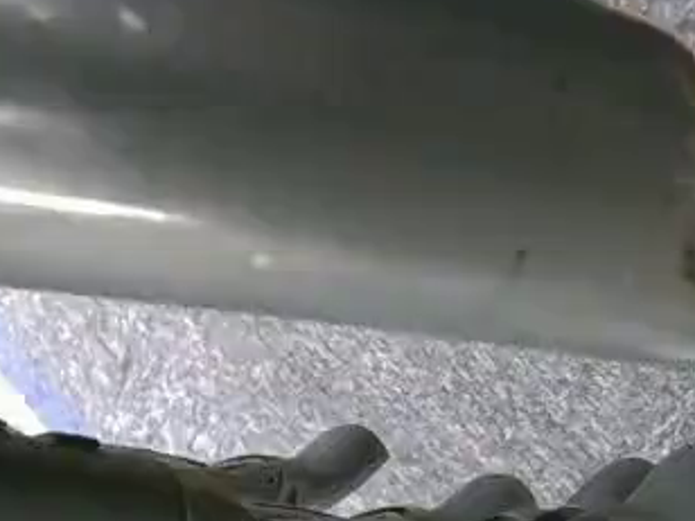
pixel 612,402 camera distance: 34 in
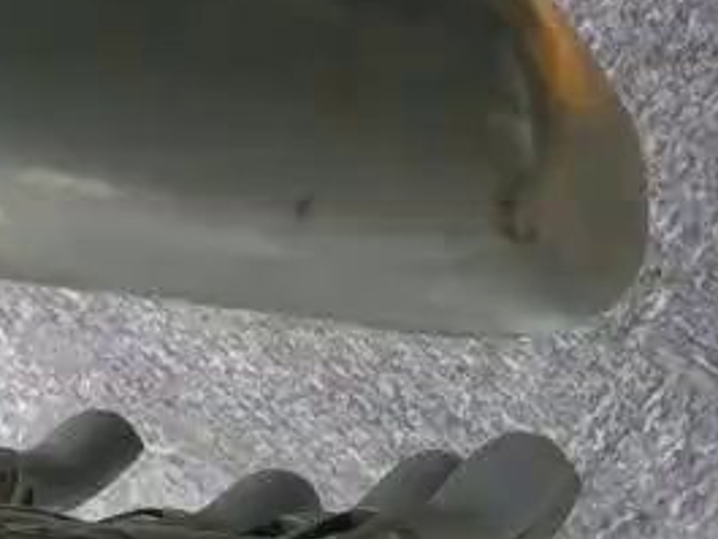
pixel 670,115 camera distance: 29 in
